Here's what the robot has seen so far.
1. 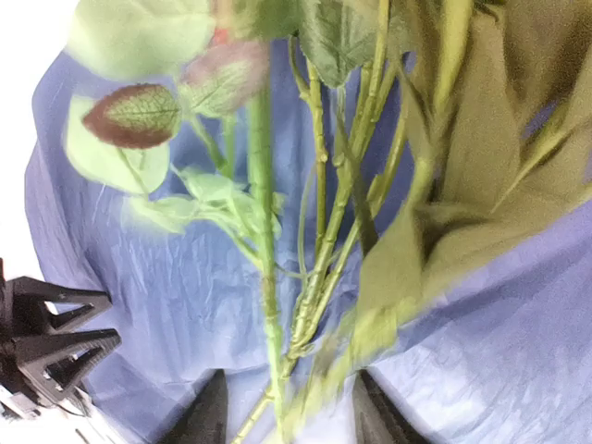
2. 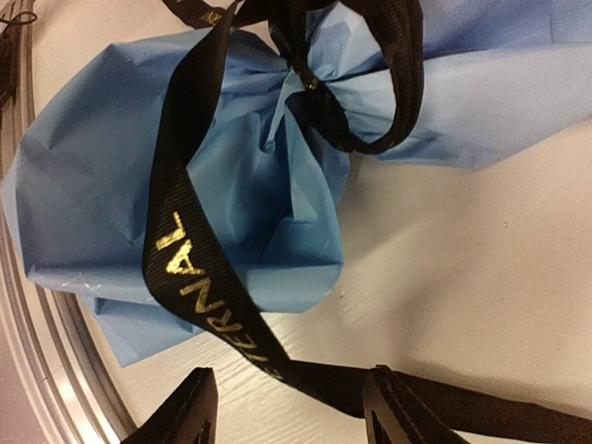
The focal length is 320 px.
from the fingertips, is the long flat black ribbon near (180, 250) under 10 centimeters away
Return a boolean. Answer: True
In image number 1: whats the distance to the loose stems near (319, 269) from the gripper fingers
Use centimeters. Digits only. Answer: 4.3
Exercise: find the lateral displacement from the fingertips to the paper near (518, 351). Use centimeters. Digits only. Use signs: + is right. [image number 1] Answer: 8.1
